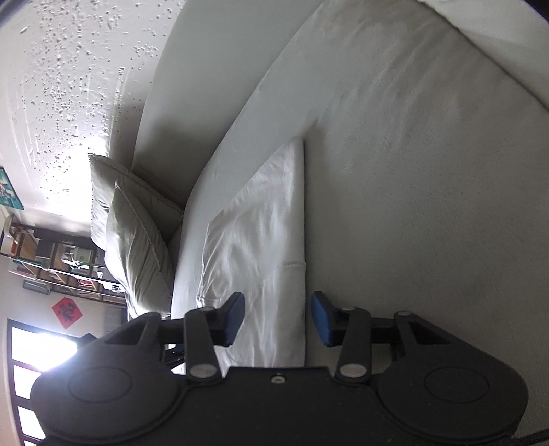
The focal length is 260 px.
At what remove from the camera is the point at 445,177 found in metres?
0.10

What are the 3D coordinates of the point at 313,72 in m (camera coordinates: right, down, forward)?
(0.040, -0.199, 0.258)

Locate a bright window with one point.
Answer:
(37, 357)

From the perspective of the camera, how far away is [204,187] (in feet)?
1.88

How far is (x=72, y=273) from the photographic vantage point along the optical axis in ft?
4.77

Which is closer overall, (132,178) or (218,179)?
(218,179)

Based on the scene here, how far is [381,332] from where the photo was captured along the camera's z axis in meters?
0.08

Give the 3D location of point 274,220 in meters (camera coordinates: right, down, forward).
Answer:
(-0.005, -0.016, 0.233)

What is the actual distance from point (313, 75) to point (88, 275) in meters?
2.03

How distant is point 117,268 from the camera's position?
986mm

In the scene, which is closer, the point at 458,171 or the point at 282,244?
the point at 458,171

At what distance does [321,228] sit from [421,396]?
0.14 m

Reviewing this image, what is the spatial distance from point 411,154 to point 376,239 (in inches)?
2.07

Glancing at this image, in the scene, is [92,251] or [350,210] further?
[92,251]

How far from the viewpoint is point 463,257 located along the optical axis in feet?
0.29

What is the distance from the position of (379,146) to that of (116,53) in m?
0.79

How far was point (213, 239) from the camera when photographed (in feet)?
1.15

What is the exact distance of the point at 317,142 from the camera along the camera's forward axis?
8.45 inches
